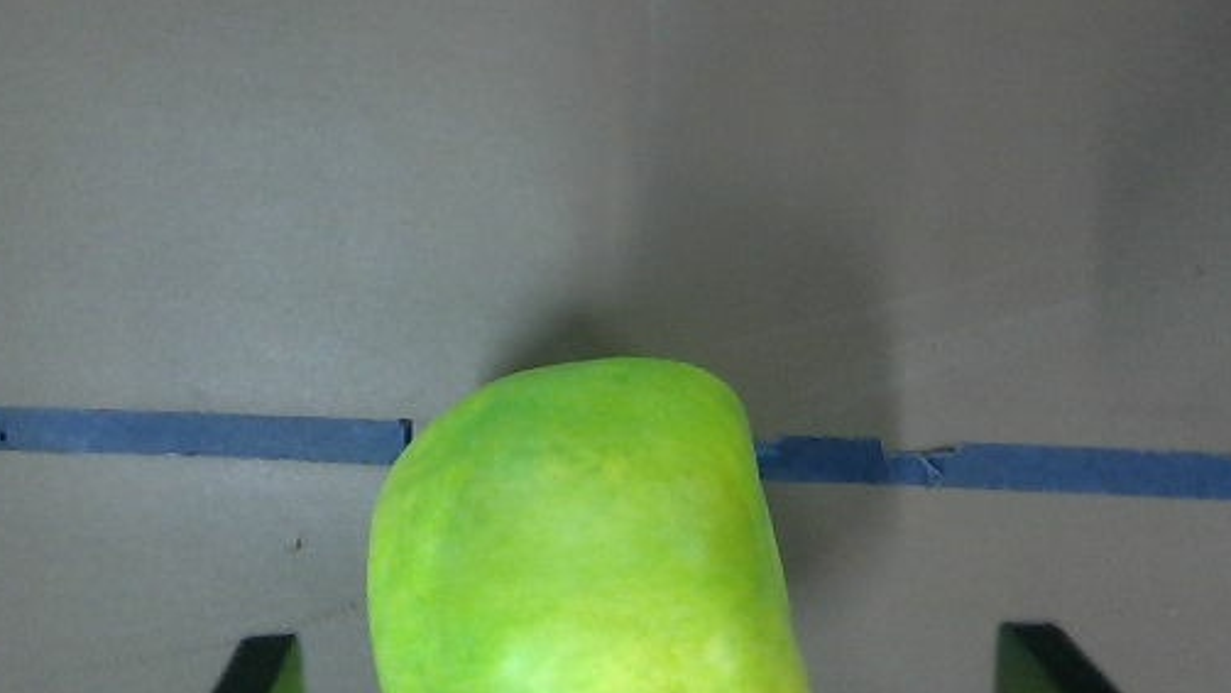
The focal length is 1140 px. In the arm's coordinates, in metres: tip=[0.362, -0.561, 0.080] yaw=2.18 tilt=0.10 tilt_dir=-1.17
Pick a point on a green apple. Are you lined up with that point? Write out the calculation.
Green apple: at (588, 659)
Spot straight below the gripper: (643, 617)
Offset right in the image ≈ -0.008 m
Offset up in the image ≈ -0.006 m
Image right, in the arm's axes = (cos(yaw), sin(yaw)) = (cos(2.18), sin(2.18)) = (-0.572, 0.820)
Image up, in the arm's axes = (-sin(yaw), cos(yaw)) = (-0.820, -0.572)
Move = offset right * image right + offset up * image up = -0.008 * (-0.572, 0.820) + (-0.006) * (-0.820, -0.572) = (0.009, -0.003) m
Goal = tip + move = (0.362, -0.561) + (0.009, -0.003) = (0.371, -0.564) m
Distance to move = sqrt(0.009^2 + (-0.003)^2) = 0.009 m
Lined up (within 0.02 m)? 0.009 < 0.02, so yes
